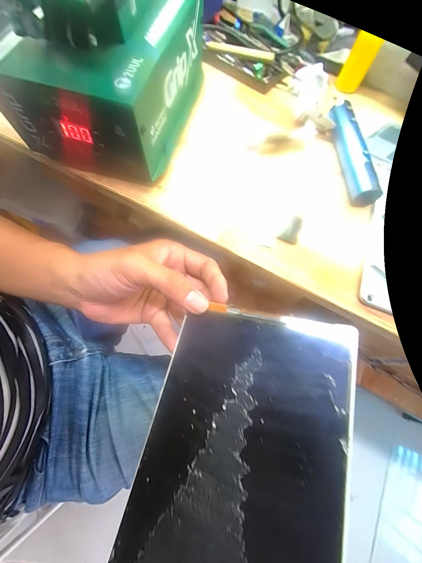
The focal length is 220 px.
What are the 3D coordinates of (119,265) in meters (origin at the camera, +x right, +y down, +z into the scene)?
(-0.065, -0.011, 0.154)

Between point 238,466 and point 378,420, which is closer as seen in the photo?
point 238,466

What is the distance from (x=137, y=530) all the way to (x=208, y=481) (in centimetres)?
5.1

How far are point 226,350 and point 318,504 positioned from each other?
85 mm

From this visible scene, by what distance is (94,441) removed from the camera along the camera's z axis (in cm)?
29.6

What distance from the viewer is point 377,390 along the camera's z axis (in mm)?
705

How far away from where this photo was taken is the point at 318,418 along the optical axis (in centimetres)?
11.6

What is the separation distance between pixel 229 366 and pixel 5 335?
282 mm

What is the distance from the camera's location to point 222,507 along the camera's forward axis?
0.379ft

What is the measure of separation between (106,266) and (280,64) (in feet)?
1.229

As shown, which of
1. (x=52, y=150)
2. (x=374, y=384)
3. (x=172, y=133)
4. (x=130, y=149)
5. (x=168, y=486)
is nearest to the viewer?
(x=168, y=486)

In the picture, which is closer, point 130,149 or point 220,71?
point 130,149

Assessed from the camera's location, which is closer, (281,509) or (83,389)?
(281,509)

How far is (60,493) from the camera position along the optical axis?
29.2 cm

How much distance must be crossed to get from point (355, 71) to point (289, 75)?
90 millimetres

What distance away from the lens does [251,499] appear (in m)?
0.113

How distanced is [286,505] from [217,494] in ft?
0.119

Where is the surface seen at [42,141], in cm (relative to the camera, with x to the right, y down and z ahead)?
(-18.2, -15.2, 23.5)

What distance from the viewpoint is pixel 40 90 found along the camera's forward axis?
0.599 ft

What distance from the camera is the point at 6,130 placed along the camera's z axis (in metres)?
0.289

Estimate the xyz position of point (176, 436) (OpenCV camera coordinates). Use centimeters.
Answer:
(-2.2, 9.8, 13.8)

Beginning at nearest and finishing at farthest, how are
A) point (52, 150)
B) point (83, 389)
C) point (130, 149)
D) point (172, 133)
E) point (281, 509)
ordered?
point (281, 509), point (130, 149), point (52, 150), point (172, 133), point (83, 389)

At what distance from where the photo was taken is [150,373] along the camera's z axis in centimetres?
36.2
